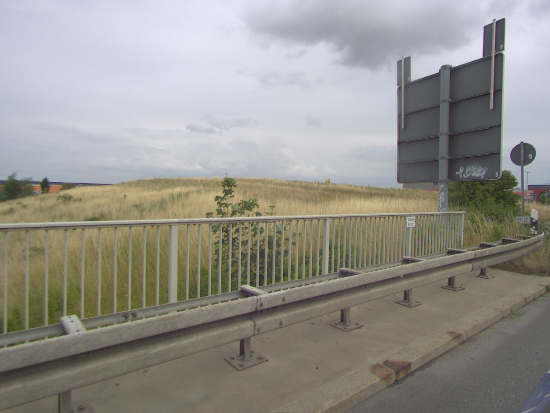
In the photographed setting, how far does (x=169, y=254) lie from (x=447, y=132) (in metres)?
10.9

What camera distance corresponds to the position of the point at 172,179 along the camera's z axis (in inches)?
2202

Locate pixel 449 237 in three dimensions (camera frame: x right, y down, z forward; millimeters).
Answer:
(3766, 658, 7278)

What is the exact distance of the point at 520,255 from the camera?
717 cm

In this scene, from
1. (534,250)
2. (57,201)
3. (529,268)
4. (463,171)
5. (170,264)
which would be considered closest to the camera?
(529,268)

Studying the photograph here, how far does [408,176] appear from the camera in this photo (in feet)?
40.4

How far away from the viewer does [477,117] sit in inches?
395

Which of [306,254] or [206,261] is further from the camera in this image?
[206,261]

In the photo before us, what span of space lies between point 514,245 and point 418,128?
22.3ft

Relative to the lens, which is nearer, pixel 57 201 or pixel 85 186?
pixel 57 201

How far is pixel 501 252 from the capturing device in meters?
5.80

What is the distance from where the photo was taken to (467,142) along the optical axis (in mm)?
10353

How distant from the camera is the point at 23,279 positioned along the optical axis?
53.6ft

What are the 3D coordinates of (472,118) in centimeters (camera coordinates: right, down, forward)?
(602, -258, 1022)

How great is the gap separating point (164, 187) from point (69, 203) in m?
10.9

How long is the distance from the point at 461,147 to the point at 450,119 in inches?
38.1

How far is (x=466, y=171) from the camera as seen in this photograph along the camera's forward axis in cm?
1036

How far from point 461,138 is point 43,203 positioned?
49684 millimetres

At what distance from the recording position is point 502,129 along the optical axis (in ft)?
31.1

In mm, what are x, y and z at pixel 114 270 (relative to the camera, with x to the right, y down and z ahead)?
(-5947, 2273, 12852)

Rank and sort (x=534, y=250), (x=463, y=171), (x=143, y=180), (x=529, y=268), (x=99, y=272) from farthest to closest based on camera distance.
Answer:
(x=143, y=180) > (x=99, y=272) > (x=463, y=171) > (x=534, y=250) > (x=529, y=268)

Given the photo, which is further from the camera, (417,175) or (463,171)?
(417,175)

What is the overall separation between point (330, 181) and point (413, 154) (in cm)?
4413
